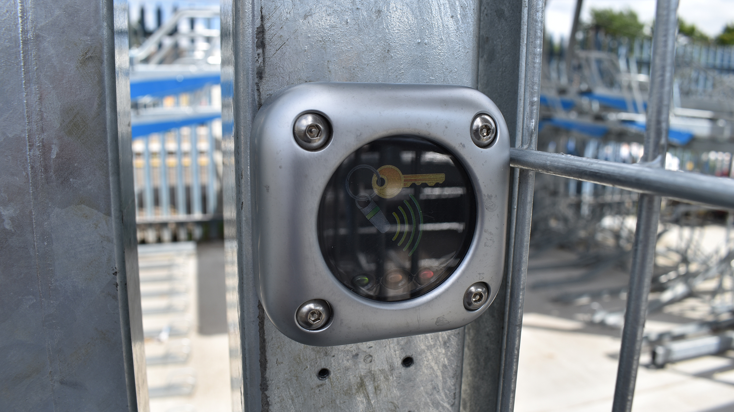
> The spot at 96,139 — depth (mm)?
238 mm
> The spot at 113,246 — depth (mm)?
246 mm
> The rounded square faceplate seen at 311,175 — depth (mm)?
208 mm
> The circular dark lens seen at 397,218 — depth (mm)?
227 mm
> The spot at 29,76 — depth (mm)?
227 mm
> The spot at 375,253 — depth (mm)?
226 mm
